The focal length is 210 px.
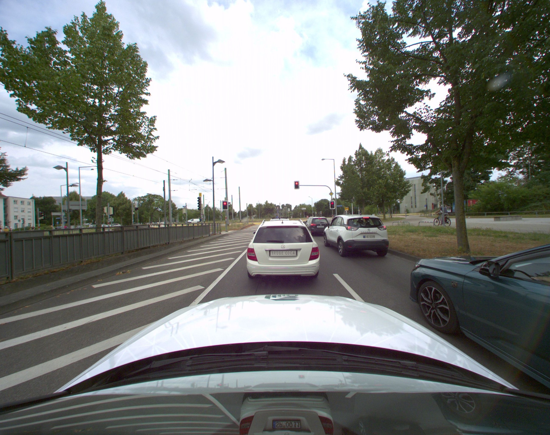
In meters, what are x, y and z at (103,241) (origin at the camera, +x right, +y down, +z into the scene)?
(-5.29, 0.76, 6.21)

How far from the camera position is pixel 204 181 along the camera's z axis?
1722 cm

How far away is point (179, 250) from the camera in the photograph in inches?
366

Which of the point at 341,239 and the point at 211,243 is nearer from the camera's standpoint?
the point at 341,239

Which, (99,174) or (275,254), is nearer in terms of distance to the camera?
(275,254)

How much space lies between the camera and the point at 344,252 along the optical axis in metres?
7.65

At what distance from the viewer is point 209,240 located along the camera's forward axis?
13.2m

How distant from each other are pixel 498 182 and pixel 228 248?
160 feet

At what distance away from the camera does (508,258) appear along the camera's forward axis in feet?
6.94

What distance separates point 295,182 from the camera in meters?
24.3

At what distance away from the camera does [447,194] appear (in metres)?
49.4

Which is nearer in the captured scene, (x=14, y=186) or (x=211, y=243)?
(x=211, y=243)

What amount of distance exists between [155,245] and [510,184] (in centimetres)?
5307

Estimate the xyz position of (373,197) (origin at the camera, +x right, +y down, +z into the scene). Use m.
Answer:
(13.47, -2.61, 29.29)

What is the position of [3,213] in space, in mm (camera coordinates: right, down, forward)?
(-91921, -968, 68720)

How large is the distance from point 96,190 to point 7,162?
91.9 feet

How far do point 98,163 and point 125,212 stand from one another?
7786cm

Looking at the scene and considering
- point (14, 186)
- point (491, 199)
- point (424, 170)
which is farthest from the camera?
point (491, 199)

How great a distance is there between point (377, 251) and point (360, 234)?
3.71 ft

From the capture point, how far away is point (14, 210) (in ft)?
238

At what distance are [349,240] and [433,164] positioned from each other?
4.92 m

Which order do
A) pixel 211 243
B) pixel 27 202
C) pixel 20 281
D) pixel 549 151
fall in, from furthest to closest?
1. pixel 27 202
2. pixel 211 243
3. pixel 549 151
4. pixel 20 281

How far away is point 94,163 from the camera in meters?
6.58
